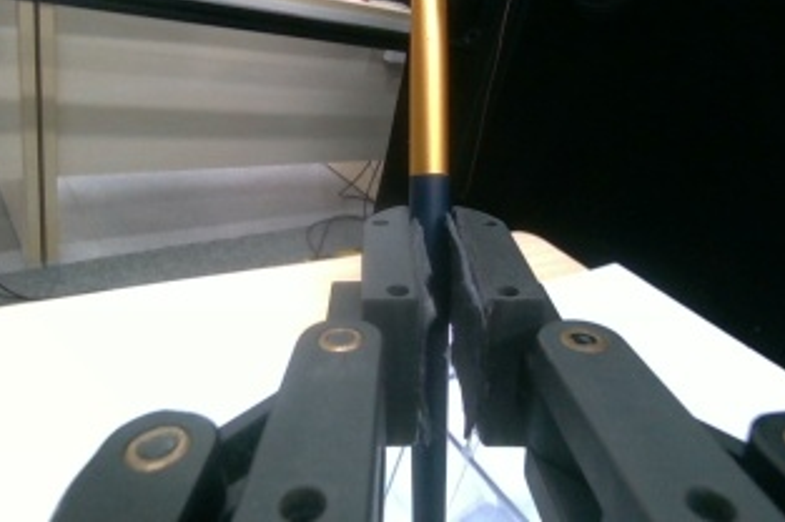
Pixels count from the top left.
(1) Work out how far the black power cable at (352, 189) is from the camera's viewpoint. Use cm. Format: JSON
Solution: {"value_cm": 218.9}
